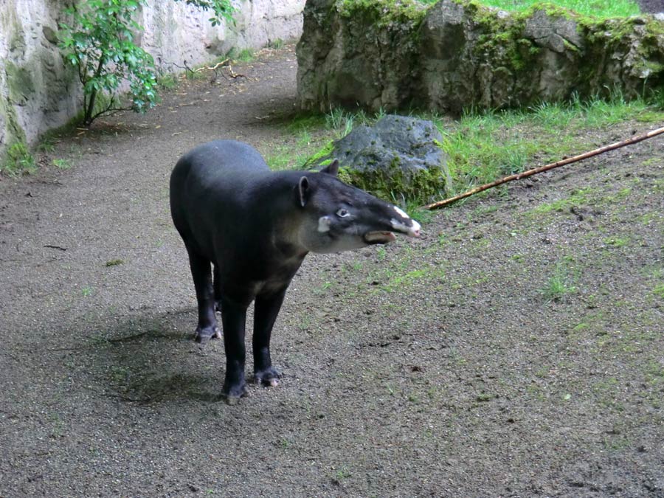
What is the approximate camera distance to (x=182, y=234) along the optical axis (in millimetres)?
5184

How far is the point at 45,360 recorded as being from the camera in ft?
16.7

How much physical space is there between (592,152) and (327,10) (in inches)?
181

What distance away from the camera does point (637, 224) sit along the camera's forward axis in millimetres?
5512

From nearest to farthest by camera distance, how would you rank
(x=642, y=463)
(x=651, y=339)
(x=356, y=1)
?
(x=642, y=463) → (x=651, y=339) → (x=356, y=1)

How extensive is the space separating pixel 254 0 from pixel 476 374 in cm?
1173

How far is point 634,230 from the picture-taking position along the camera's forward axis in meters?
5.46

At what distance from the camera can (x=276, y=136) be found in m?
9.65

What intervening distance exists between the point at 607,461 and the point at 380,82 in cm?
677

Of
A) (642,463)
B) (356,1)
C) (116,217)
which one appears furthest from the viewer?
(356,1)

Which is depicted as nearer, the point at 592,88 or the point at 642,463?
the point at 642,463

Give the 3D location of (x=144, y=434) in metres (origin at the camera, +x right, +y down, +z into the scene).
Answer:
(-1.01, 1.00, 4.24)

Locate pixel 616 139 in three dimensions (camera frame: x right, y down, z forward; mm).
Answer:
(2556, -988, 7074)

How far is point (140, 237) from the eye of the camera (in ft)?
23.6

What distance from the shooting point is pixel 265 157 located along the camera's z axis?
867cm

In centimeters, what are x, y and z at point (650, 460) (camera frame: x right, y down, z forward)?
(141, 93, 348)

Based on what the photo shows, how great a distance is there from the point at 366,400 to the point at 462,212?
8.99 feet

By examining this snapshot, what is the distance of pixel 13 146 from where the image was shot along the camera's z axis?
9156 millimetres

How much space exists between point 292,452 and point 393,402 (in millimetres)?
660

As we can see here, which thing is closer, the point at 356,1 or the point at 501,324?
the point at 501,324

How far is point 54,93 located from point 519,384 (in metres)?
7.88

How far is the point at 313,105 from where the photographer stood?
402 inches

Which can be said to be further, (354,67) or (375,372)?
(354,67)
